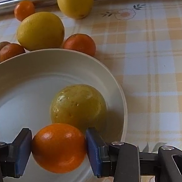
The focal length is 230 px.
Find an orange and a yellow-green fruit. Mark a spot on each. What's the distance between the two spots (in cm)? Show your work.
Orange: pixel (59, 147), depth ~ 12.2 cm
Yellow-green fruit: pixel (78, 107), depth ~ 17.5 cm
Offset across the image ~ 2.1 cm
Depth offset = 17.5 - 12.2 = 5.3 cm
Total distance = sqrt(offset across the image**2 + depth offset**2) = sqrt(2.1**2 + 5.3**2) = 5.7 cm
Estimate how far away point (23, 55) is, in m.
0.272
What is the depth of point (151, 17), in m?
0.291
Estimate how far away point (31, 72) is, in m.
0.271
